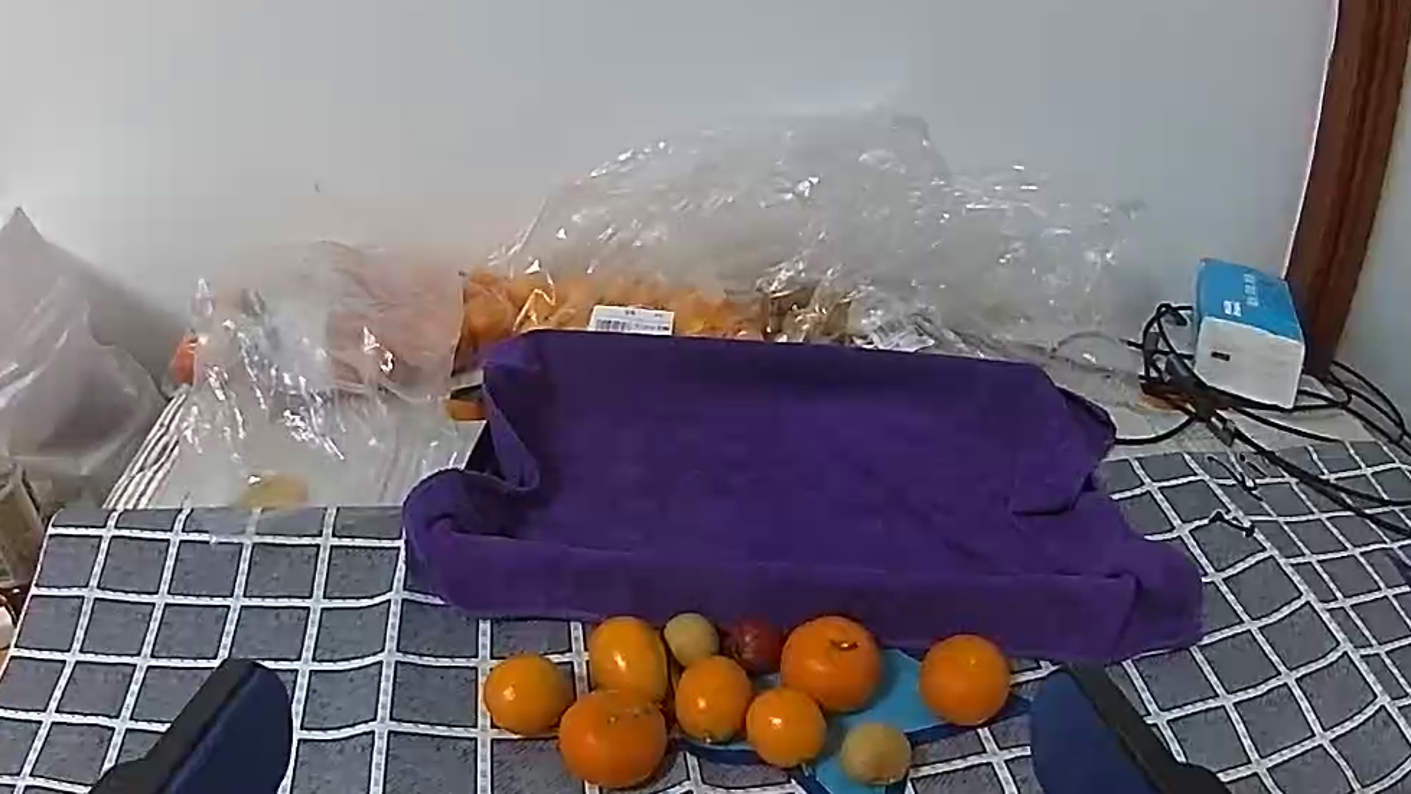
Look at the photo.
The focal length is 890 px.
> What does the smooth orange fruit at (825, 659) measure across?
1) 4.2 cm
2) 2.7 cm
1
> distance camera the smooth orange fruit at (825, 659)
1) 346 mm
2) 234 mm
1
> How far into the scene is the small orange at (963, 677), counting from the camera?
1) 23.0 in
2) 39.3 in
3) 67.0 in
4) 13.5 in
4
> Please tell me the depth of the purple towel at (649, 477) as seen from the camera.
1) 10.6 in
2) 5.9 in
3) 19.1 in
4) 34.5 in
3
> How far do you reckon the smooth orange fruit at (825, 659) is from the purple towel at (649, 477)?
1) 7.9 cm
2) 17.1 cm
2
